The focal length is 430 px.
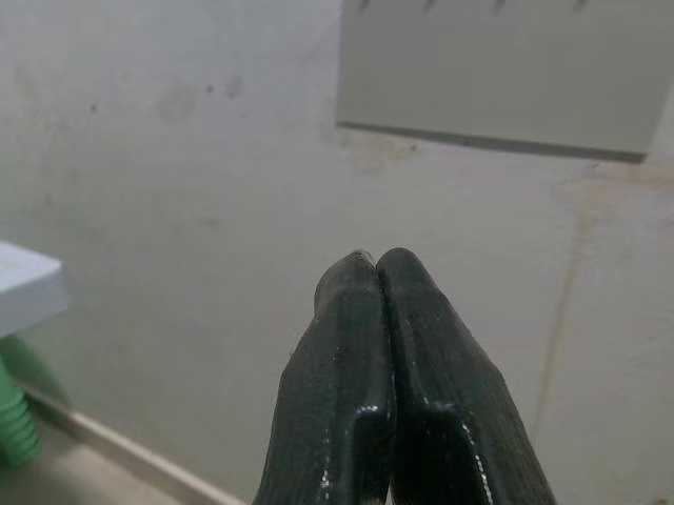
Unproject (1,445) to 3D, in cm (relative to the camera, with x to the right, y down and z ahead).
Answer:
(-73.4, 43.4, 92.9)

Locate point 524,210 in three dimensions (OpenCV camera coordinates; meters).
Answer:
(0.179, -0.035, 0.405)

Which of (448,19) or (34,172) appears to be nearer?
(448,19)

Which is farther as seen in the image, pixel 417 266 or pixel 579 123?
pixel 579 123

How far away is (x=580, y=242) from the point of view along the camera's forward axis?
1.285ft

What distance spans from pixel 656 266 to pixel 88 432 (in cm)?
109.5

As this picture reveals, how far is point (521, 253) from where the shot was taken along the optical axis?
0.418m

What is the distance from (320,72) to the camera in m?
0.456

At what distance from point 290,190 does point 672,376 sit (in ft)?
1.418

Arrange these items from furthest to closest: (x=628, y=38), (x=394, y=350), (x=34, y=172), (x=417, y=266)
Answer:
(x=34, y=172)
(x=628, y=38)
(x=417, y=266)
(x=394, y=350)

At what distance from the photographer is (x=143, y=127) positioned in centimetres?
60.5

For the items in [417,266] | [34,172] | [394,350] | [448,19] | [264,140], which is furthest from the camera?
[34,172]

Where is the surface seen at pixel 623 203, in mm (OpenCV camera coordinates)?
(249, -38, 367)

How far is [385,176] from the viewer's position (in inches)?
18.04

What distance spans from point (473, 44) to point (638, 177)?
0.182m

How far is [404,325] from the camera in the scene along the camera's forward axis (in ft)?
0.224

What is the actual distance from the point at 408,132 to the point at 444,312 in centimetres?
38.7

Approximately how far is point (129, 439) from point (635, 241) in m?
0.962

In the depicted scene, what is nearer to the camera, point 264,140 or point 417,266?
point 417,266

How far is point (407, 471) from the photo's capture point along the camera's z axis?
0.202 ft

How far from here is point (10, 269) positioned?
38.7 cm

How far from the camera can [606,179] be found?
0.367 meters

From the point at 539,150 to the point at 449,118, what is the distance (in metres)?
0.088
